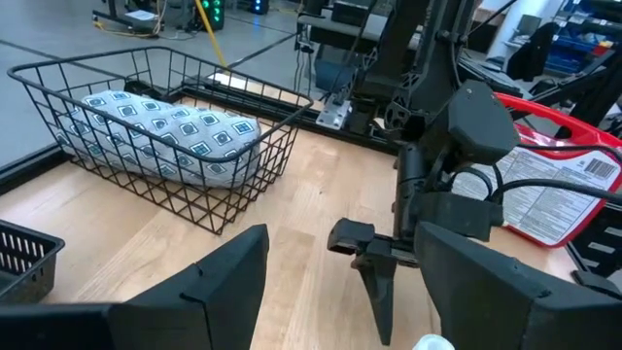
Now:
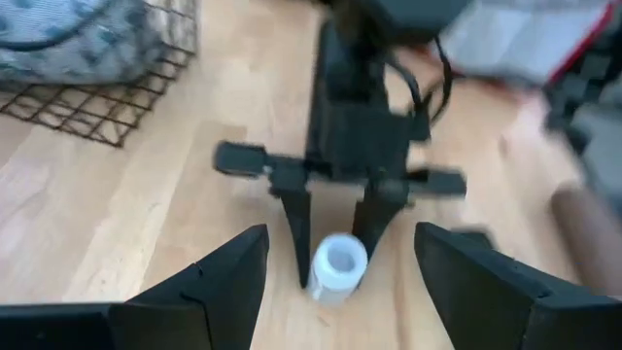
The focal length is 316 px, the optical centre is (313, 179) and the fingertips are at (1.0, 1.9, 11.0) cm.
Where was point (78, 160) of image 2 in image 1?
[187, 240]
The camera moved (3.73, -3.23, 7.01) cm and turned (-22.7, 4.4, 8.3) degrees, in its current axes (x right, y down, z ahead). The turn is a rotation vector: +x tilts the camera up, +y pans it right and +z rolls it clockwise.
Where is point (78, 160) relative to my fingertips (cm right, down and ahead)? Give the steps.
Same point in image 1: (187, 240)
Lens distortion: small
Corrected for the turn = (187, 240) rotated by (22.7, -4.4, -8.3) degrees = (160, 134)
Parallax in x = 160 − 78 = 82 px
Pixels from centre = 160 − 313 = -153 px
Depth = (focal length × move right − pixels from centre × move ahead) ÷ parallax = (316 × 3.73 − (-153) × 7.01) ÷ 82 = (1178.68 − (-1072.53)) ÷ 82 = 2251.21 ÷ 82 = 27.5 cm
Right of the camera ≈ -20.8 cm
Down from the camera ≈ -1.6 cm
Offset = (right, down, depth) − fingertips = (-20.8, -1.6, 27.5) − (1.0, 1.9, 11.0) = (-21.8, -3.5, 16.5) cm
Would the fingertips close on that exact spot? no
